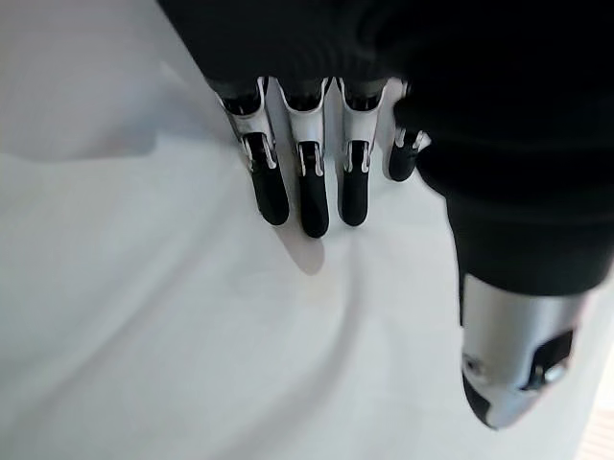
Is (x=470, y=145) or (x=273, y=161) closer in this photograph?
(x=470, y=145)

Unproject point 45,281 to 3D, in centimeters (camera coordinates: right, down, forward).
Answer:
(-12.0, 1.5, 13.4)

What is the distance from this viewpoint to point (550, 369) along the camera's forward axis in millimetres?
63

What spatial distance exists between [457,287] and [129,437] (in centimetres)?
17.0

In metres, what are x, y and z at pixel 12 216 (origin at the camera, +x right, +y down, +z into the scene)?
(-0.136, -0.014, 0.136)

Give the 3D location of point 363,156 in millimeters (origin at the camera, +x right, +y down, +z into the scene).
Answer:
(23, -42, 139)

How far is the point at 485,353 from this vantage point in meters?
0.068

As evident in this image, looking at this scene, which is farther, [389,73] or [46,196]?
[46,196]

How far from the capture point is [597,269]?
51mm

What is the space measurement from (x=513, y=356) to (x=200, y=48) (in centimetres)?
9.7

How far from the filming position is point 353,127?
0.133m

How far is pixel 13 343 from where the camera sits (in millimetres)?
130

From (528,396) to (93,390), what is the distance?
6.26 inches

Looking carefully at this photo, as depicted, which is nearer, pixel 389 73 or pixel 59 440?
pixel 389 73

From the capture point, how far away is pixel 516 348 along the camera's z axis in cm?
6.3

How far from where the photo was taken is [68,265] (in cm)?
13.6

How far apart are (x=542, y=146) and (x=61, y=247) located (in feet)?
0.574

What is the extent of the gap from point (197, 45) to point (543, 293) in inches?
3.51

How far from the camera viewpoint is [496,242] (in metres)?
0.055

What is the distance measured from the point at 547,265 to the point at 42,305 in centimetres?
18.1

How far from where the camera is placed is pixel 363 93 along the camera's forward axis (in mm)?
122
